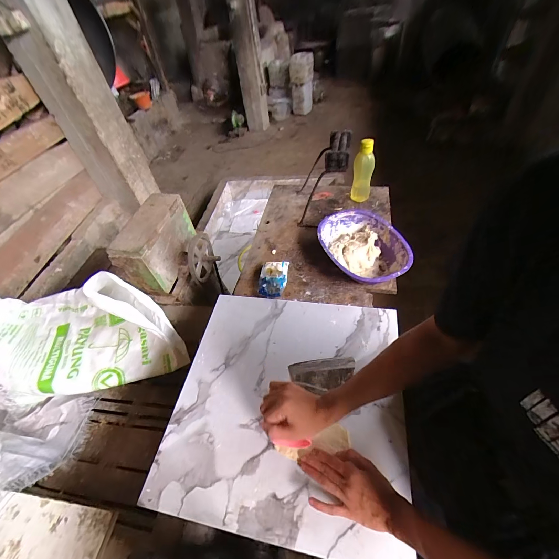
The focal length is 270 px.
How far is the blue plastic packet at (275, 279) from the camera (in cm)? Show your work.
Edges: (273, 261), (273, 298)
Actual size ≈ 11.3 cm
Size in pixels = 298 − 261 = 37 px
Depth = focal length × actual size ÷ size in pixels = 270 × 11.3 ÷ 37 = 82.5 cm
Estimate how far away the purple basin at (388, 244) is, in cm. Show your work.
Edges: (321, 246), (410, 246)
Actual size ≈ 27.4 cm
Size in pixels = 410 − 321 = 89 px
Depth = focal length × actual size ÷ size in pixels = 270 × 27.4 ÷ 89 = 83.1 cm
